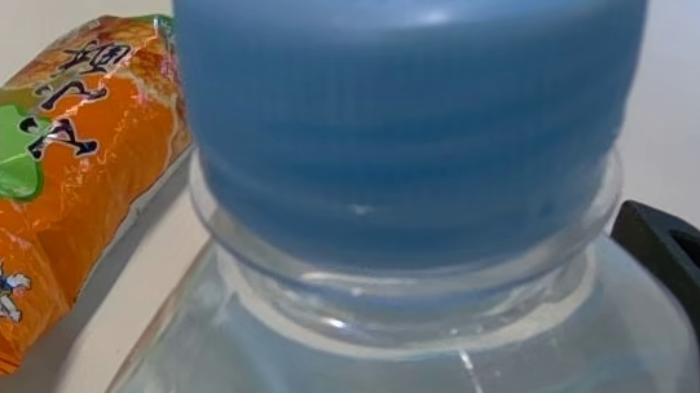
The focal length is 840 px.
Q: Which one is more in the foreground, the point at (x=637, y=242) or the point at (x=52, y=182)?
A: I'd say the point at (x=637, y=242).
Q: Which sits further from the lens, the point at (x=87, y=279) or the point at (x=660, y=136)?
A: The point at (x=660, y=136) is more distant.
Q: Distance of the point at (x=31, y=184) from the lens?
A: Close to 25.8 cm.
